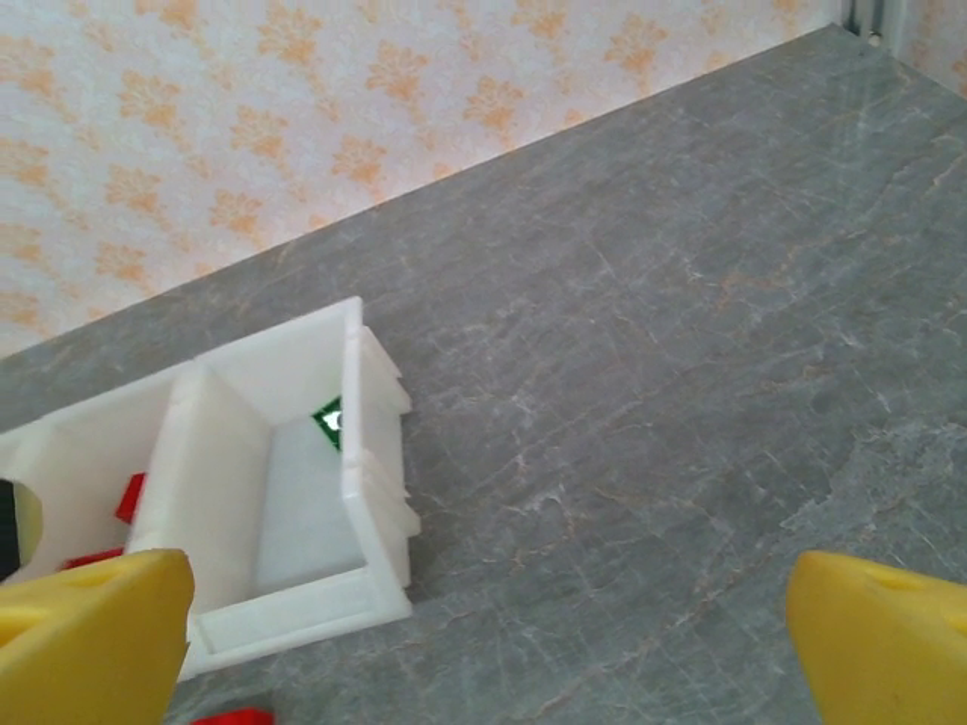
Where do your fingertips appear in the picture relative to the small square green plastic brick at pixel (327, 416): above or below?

below

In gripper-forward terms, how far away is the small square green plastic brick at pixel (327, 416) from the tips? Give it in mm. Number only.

254

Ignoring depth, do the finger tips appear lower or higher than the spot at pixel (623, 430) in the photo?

lower

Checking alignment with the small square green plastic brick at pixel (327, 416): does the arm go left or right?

left

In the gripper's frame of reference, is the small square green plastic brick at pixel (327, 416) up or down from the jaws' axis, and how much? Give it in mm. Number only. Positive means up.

-126

